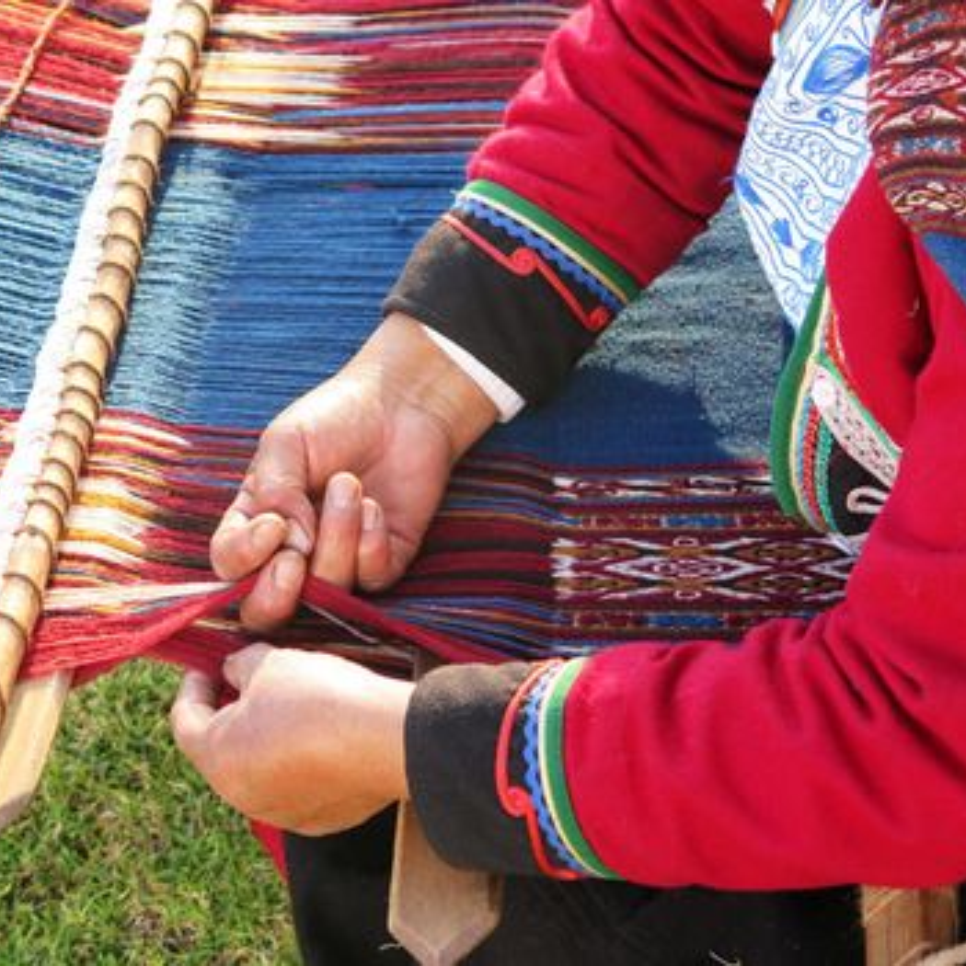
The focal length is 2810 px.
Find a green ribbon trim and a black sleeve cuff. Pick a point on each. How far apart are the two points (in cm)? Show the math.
Green ribbon trim: at (558, 771), depth: about 116.3 cm
Black sleeve cuff: at (500, 302), depth: about 139.6 cm
Offset in the image plane: about 21.0 cm
Depth offset = 139.6 - 116.3 = 23.3 cm
Distance = sqrt(offset in the image plane^2 + depth offset^2) = sqrt(21.0^2 + 23.3^2) = 31.4 cm
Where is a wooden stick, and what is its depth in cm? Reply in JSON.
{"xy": [12, 763], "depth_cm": 126.7}
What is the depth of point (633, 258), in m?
1.415
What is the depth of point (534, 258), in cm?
139.7
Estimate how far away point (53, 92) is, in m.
1.617
